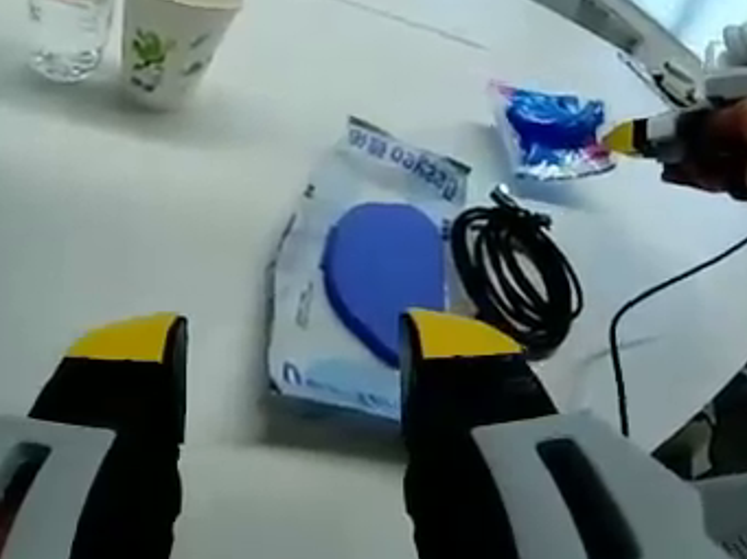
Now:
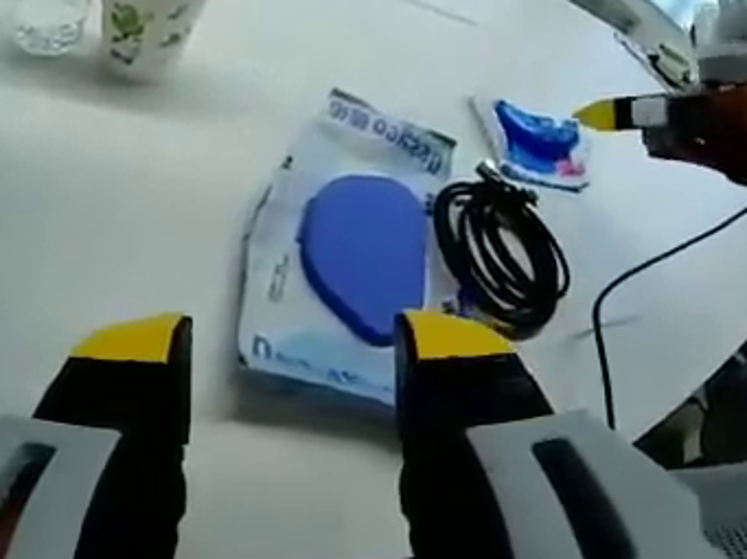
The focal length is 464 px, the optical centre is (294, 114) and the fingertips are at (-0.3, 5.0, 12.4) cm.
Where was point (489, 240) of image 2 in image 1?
[506, 263]
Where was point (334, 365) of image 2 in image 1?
[361, 388]
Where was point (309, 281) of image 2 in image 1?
[333, 307]
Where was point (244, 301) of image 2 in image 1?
[272, 328]
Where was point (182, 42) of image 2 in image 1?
[203, 70]
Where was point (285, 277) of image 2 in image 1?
[311, 303]
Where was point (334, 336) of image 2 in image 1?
[358, 360]
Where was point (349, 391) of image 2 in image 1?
[375, 413]
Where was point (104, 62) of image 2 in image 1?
[124, 89]
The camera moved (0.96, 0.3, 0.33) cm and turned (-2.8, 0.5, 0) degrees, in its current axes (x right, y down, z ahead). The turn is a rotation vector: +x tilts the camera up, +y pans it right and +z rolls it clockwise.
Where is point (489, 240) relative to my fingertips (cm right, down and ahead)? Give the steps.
In image 1: (506, 263)
Lens distortion: too large to triangulate
Estimated depth ≈ 27.0 cm
Right of the camera ≈ 12.5 cm
Down from the camera ≈ 8.0 cm
From the fingertips = (right, down, depth) − fingertips = (12.5, 8.0, 27.0) − (-0.3, 5.0, 12.4) = (12.8, 3.0, 14.6) cm
Between the fingers? no
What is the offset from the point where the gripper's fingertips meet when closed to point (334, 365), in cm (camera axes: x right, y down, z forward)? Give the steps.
In image 1: (361, 388)
Lens distortion: too large to triangulate
Estimated depth ≈ 17.3 cm
Right of the camera ≈ 1.7 cm
Down from the camera ≈ 10.5 cm
From the fingertips = (right, down, depth) − fingertips = (1.7, 10.5, 17.3) − (-0.3, 5.0, 12.4) = (2.0, 5.5, 4.9) cm
Between the fingers? no
